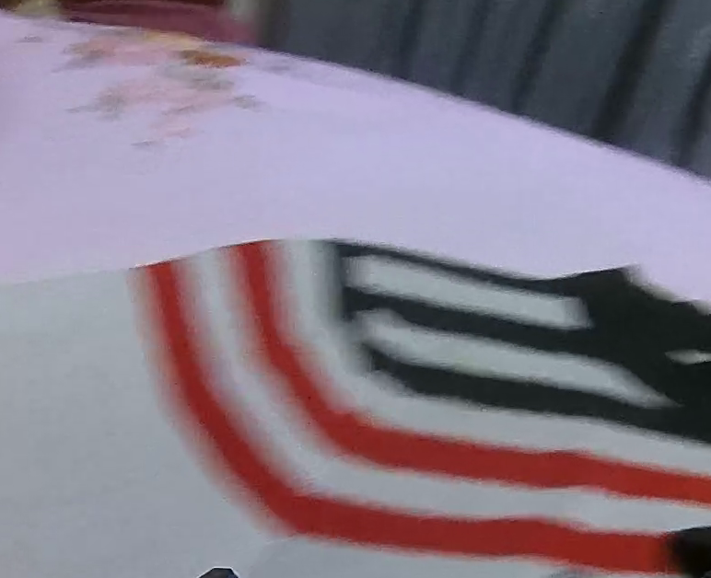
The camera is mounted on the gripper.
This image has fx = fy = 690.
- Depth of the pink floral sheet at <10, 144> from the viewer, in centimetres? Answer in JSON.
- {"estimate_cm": 34.1}
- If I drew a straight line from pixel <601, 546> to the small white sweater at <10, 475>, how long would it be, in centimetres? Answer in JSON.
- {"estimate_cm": 19.7}
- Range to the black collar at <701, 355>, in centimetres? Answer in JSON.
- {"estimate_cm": 30.9}
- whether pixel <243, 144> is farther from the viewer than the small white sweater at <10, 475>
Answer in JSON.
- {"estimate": true}
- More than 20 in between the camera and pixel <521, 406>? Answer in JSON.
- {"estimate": false}
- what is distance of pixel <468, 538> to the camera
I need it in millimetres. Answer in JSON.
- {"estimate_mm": 209}
